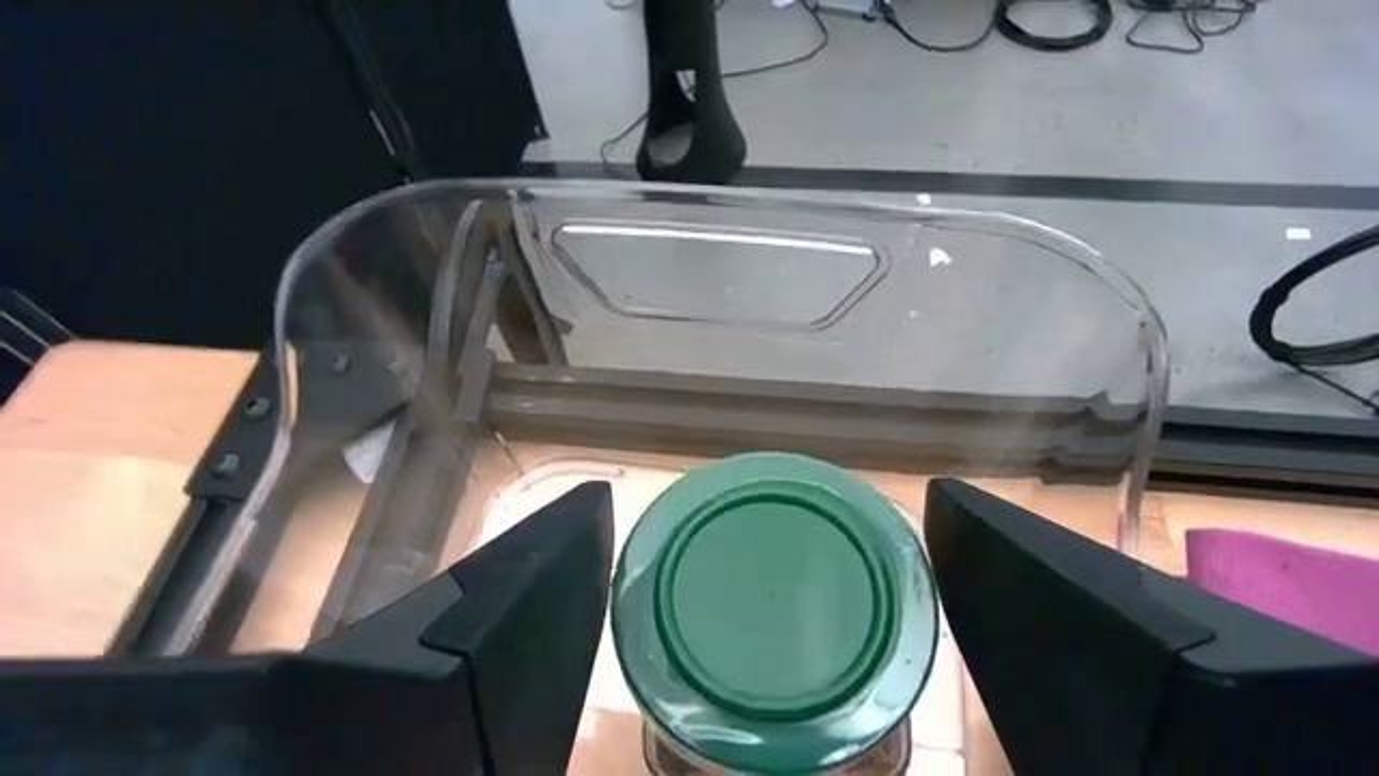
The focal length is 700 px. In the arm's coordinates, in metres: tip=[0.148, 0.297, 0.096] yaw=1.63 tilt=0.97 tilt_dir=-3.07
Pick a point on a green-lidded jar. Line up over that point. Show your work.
Green-lidded jar: at (778, 604)
Going straight down, the gripper lands at: (760, 516)
Gap right in the image ≈ 0.000 m
Gap up in the image ≈ -0.020 m
Image right, in the arm's axes = (cos(yaw), sin(yaw)) = (cos(1.63), sin(1.63)) = (-0.059, 0.998)
Image up, in the arm's axes = (-sin(yaw), cos(yaw)) = (-0.998, -0.059)
Move = gap right * image right + gap up * image up = 0.000 * (-0.059, 0.998) + (-0.020) * (-0.998, -0.059) = (0.020, 0.001) m
Goal = tip + move = (0.148, 0.297) + (0.020, 0.001) = (0.168, 0.298) m
Distance to move = sqrt(0.020^2 + 0.001^2) = 0.02002 m
Lined up before moving (within 0.02 m)? 0.02002 >= 0.02, so no
